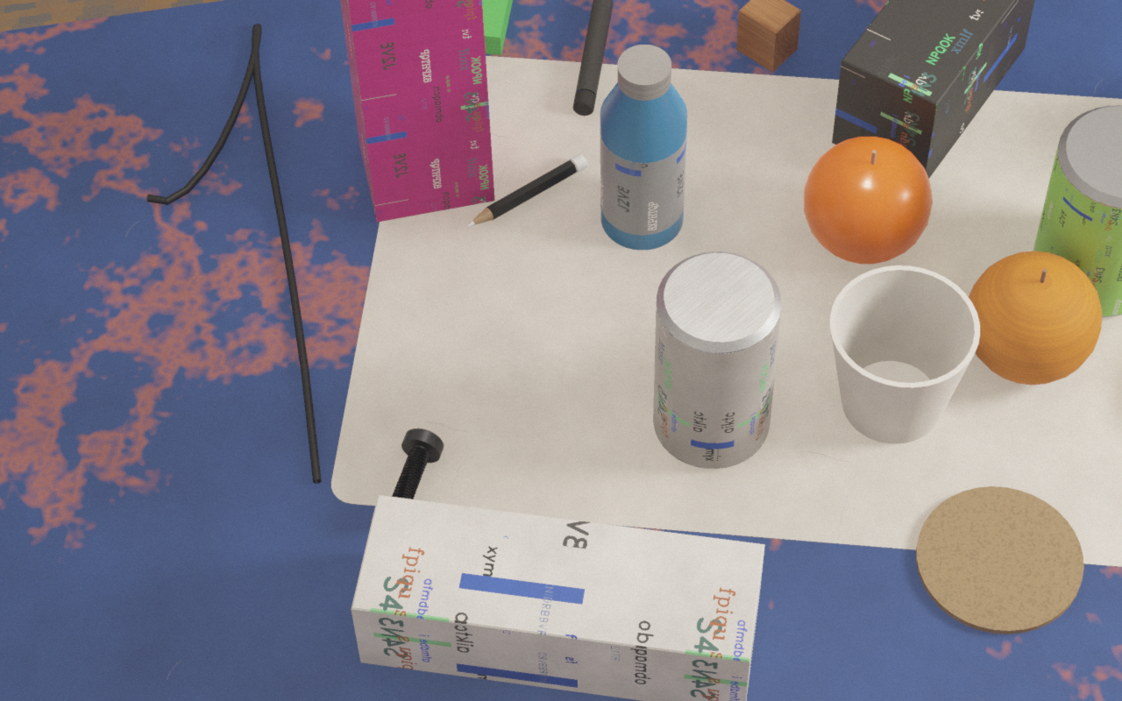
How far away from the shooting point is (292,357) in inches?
55.55

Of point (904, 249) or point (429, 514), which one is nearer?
point (429, 514)

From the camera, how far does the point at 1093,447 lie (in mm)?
1366

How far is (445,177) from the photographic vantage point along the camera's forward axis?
144.5cm

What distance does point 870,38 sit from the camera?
4.727 feet

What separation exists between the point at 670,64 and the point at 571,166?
0.144 metres

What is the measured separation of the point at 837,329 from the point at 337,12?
42.6 cm

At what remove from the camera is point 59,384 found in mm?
1403

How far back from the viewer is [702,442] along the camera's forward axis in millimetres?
1336

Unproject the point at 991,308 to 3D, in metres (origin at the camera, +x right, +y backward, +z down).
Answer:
(0.239, -1.350, -0.023)

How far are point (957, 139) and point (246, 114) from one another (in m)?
0.440

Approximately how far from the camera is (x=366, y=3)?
4.299 feet

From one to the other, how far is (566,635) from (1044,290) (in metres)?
0.336

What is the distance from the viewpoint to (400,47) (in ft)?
4.412

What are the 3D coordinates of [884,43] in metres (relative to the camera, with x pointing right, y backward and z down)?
(0.191, -1.438, -0.182)

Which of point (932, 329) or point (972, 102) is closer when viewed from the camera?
point (932, 329)

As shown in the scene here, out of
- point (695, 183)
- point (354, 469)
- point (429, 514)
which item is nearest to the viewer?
point (429, 514)
